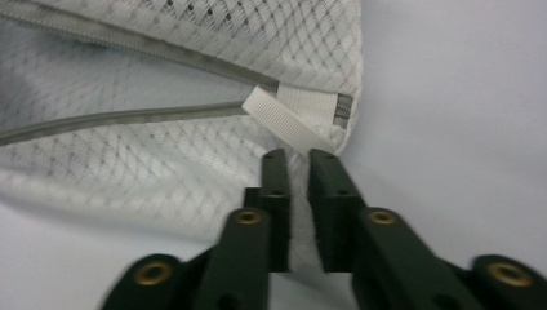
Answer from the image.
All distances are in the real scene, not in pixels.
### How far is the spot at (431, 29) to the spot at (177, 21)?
About 13.6 cm

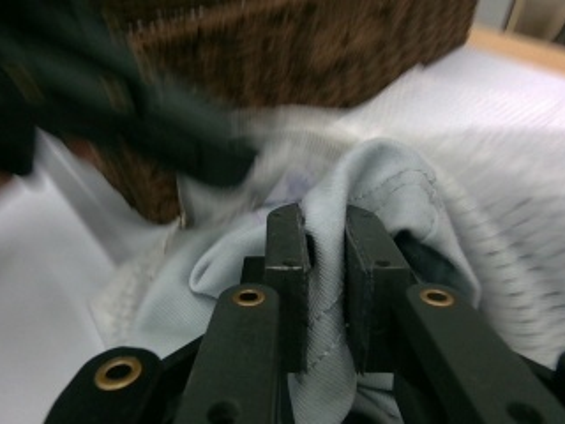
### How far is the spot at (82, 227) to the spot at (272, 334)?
About 24.2 cm

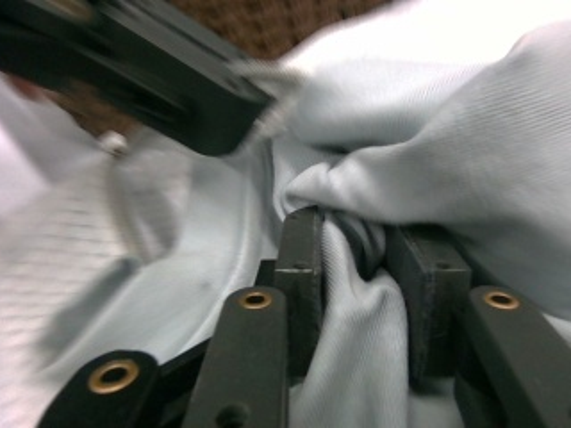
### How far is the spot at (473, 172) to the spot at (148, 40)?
About 7.2 cm

